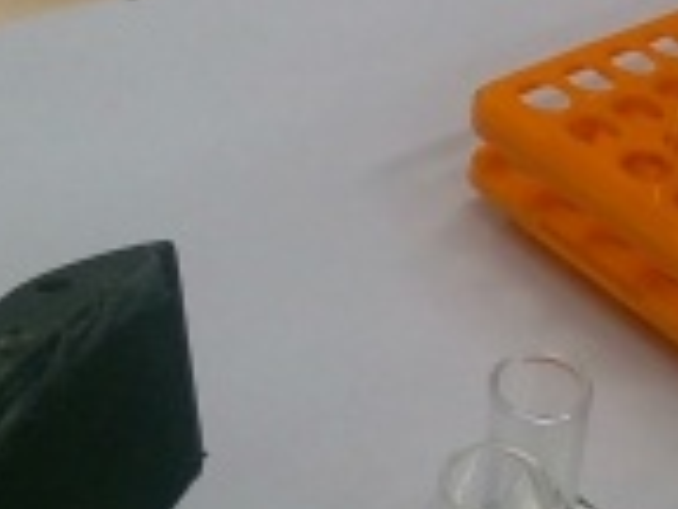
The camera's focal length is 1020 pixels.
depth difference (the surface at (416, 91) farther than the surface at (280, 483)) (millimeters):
143
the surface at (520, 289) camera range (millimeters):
324
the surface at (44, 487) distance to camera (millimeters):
75
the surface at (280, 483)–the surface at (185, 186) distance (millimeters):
127
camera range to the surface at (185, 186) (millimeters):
359
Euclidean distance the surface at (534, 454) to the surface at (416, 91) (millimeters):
285
